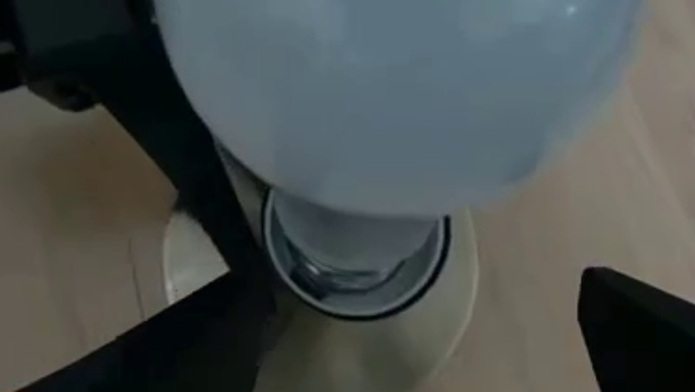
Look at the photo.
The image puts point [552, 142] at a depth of 6.8 centimetres.
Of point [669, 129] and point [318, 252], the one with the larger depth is point [669, 129].
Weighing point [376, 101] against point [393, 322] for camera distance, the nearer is point [376, 101].
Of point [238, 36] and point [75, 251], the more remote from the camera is point [75, 251].
